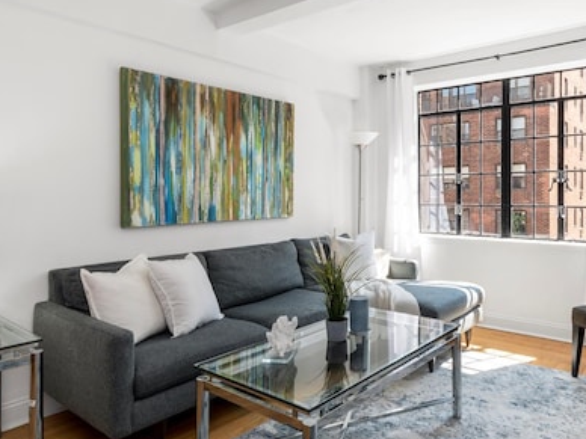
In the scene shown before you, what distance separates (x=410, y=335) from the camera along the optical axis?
2437mm

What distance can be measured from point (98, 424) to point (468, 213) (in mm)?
3543

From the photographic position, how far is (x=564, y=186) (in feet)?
12.7

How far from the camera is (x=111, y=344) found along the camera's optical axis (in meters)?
2.21

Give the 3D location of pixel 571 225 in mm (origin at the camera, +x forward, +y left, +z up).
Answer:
(3861, -2437, -52)

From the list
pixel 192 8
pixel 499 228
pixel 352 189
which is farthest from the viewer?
pixel 352 189

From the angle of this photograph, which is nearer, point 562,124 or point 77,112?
point 77,112

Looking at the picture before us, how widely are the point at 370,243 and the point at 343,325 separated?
189cm

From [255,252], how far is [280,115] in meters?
1.26

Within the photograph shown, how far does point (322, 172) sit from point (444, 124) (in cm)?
133

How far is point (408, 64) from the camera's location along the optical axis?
473 cm

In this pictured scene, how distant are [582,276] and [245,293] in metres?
2.76

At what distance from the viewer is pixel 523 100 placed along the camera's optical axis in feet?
13.6

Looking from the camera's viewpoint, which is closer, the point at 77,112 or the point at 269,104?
the point at 77,112

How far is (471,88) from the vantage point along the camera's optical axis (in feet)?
14.7

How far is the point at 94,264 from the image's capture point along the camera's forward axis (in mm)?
3069

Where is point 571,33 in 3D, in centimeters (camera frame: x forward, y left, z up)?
(362, -227, 152)

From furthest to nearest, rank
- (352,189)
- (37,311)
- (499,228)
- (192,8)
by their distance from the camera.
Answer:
1. (352,189)
2. (499,228)
3. (192,8)
4. (37,311)

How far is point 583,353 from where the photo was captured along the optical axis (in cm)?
344

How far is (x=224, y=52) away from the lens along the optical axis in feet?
12.0

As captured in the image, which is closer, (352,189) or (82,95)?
(82,95)

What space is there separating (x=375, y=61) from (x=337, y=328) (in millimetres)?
3259

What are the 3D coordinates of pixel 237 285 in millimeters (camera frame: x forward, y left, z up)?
(3407, 369, -468)
